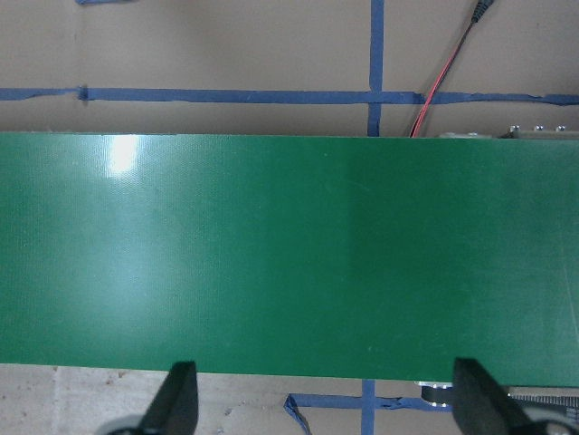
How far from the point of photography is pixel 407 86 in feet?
1.090

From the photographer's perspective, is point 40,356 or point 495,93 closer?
point 40,356

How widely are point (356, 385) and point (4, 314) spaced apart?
0.839ft

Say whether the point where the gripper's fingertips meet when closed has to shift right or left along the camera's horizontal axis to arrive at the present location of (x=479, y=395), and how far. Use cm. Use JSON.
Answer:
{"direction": "right", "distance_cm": 4.3}

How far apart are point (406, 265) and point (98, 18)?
1.019ft

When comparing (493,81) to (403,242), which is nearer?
(403,242)

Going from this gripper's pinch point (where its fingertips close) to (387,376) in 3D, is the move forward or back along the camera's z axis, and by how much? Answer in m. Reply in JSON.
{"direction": "forward", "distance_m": 0.098}

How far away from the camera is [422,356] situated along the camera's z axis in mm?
258

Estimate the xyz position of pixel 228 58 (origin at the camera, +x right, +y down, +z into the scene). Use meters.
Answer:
(-0.051, -0.128, 0.338)

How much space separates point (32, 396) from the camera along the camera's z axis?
1.125ft

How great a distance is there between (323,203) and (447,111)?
143 millimetres

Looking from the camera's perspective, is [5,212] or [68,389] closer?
[5,212]

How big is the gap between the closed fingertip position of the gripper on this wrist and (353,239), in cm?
11.5

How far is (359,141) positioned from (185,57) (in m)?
0.171

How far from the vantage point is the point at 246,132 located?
1.106ft

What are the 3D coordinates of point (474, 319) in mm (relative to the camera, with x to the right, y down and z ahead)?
(112, 62, 258)

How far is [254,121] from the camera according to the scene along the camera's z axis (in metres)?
0.337

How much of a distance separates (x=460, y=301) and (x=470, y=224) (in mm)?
48

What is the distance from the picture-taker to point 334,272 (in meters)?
0.263

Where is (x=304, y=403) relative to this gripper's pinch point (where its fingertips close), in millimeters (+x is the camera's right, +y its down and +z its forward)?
(-1, 90, 174)

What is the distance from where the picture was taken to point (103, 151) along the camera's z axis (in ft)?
0.890

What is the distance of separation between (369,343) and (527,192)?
0.441ft

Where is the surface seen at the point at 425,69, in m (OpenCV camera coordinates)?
(0.106, -0.117, 0.331)

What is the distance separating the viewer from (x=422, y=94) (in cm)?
33.1

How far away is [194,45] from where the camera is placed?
0.339 metres
